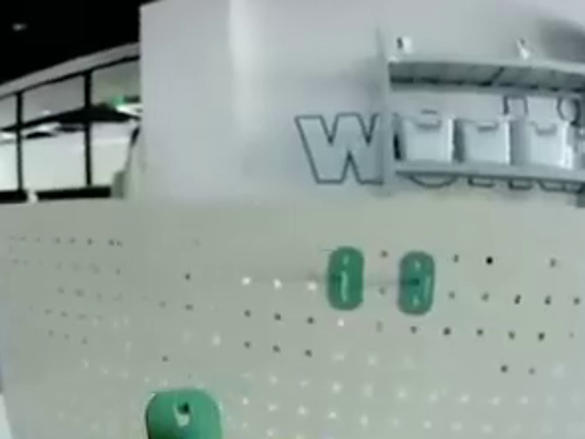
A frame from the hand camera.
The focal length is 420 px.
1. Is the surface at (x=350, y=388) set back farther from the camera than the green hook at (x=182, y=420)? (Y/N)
Y
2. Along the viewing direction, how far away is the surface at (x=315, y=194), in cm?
285
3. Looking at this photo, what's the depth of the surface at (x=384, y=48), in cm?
207
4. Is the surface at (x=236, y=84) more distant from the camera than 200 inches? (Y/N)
N
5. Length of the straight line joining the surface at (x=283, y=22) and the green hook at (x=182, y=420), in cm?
308
